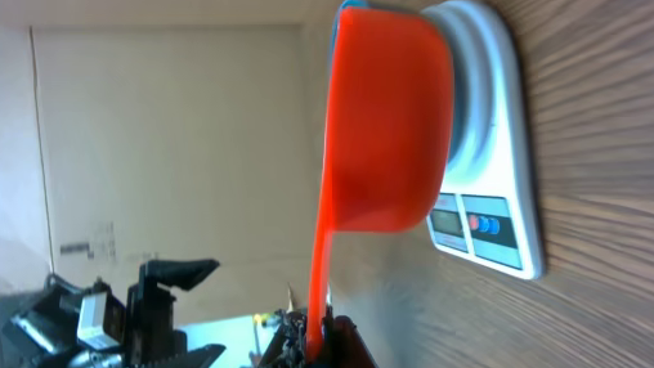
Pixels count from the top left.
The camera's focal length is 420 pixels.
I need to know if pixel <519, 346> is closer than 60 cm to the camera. yes
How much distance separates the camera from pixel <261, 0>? about 89.7 cm
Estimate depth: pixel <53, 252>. about 96.1 cm
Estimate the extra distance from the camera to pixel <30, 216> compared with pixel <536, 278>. about 63.1 cm
